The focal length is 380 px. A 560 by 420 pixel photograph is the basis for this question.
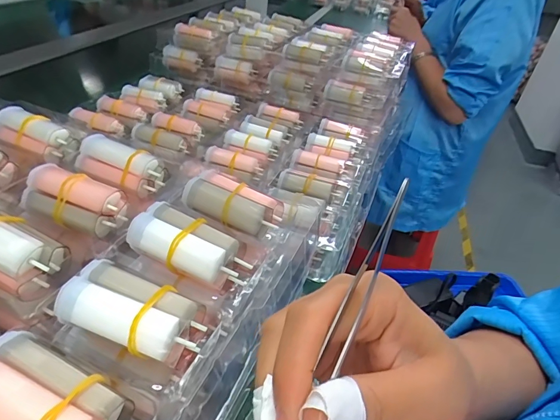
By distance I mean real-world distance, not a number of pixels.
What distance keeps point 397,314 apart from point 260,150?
1.086 feet

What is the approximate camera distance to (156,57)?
1.983 ft

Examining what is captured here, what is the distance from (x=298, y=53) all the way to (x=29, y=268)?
47.9cm

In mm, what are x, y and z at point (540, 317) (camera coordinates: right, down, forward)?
(179, 74, 259)

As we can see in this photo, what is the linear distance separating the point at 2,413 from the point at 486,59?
1.01 metres

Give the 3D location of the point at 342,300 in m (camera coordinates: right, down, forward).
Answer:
(0.024, 0.036, 0.147)

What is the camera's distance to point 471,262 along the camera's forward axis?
1502 millimetres

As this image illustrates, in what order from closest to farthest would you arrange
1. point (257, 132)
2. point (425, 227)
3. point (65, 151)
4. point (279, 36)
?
point (65, 151), point (257, 132), point (279, 36), point (425, 227)

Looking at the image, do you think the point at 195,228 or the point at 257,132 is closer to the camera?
the point at 195,228

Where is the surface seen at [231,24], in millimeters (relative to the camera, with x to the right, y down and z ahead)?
(-84, -322, 650)

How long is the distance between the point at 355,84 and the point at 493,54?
0.50 m

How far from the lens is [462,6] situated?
97.9 centimetres

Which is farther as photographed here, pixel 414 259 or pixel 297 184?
pixel 414 259

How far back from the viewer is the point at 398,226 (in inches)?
43.83

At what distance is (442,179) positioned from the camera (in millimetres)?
1035

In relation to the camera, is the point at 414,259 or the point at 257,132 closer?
the point at 257,132

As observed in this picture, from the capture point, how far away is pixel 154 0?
1810 millimetres

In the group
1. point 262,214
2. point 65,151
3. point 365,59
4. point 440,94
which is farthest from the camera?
point 440,94

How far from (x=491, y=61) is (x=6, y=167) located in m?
0.94

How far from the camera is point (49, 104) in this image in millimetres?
1502

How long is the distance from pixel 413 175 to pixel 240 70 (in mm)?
614

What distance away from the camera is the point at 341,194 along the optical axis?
1.390 feet

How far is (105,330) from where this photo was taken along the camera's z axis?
0.18m
